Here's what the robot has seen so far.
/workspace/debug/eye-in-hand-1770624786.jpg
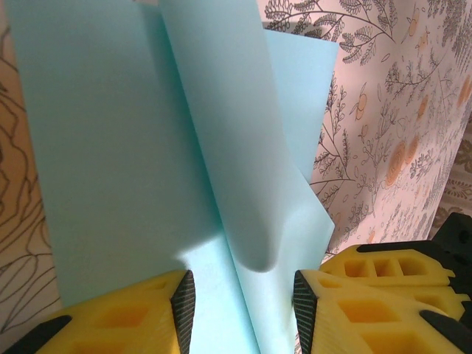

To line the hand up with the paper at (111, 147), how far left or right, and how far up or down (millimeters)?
left by 30 mm; up by 50 mm
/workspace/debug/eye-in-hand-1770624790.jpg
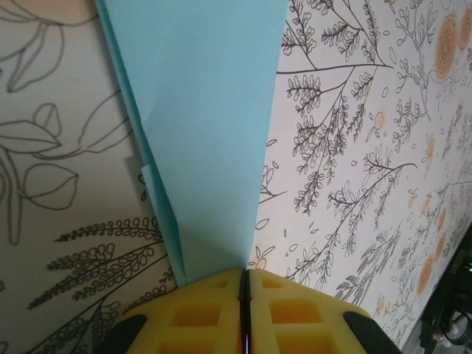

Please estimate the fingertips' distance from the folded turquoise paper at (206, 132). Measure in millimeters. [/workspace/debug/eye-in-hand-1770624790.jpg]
approximately 51 mm
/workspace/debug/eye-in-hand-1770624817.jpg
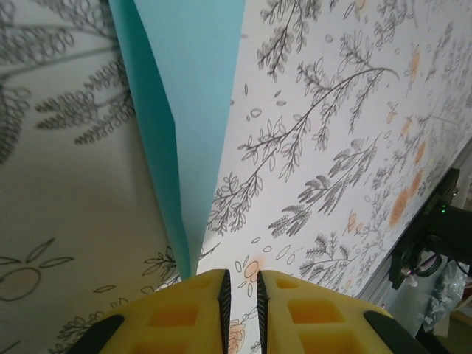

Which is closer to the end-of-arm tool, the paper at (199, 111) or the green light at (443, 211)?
the paper
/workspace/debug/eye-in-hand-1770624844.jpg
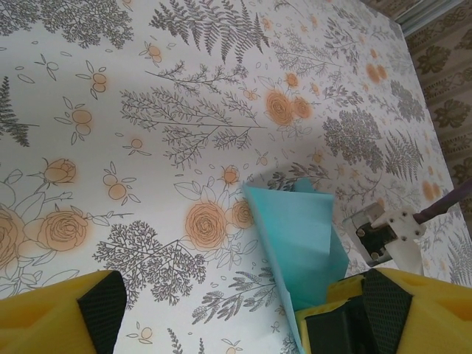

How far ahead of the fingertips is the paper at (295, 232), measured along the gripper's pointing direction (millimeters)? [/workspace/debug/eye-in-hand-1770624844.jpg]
approximately 162 mm
